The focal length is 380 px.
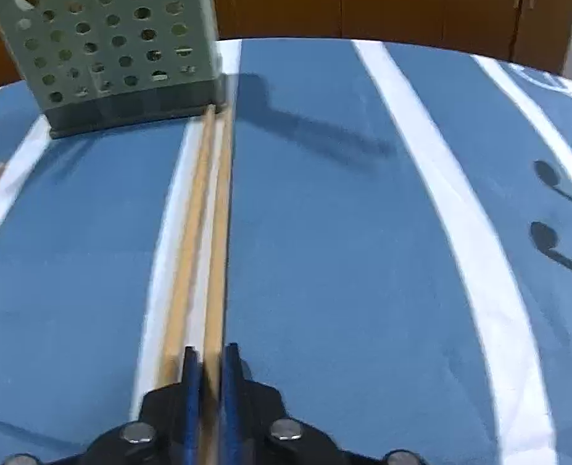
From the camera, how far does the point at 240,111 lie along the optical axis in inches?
9.21

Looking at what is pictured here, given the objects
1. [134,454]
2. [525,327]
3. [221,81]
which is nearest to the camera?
[134,454]

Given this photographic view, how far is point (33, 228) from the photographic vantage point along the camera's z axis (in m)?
0.17

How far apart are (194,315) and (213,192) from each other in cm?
6.7

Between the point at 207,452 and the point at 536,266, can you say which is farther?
the point at 536,266

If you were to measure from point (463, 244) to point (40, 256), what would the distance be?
0.664ft

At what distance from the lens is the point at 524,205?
7.28 inches

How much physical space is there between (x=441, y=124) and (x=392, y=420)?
191mm

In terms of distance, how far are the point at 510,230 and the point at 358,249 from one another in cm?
8.8

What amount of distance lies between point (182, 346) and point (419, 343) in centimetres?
8.8

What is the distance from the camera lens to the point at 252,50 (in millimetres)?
302

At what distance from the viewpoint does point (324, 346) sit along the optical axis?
0.13m

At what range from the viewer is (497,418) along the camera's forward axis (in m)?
0.11

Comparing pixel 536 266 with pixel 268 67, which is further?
pixel 268 67

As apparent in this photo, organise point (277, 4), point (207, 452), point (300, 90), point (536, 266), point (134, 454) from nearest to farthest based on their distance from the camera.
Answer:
point (134, 454), point (207, 452), point (536, 266), point (300, 90), point (277, 4)

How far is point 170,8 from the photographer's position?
0.582ft

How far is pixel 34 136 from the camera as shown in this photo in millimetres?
230

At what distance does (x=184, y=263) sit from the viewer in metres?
0.15

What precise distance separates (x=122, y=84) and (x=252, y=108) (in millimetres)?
83

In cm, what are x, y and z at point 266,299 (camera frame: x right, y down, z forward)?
(-0.7, 2.5, 14.4)

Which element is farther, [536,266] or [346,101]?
[346,101]

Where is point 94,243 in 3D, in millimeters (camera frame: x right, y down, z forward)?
(-89, 4, 161)

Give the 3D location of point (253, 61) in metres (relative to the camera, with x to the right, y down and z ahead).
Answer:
(-0.021, -0.139, 0.287)
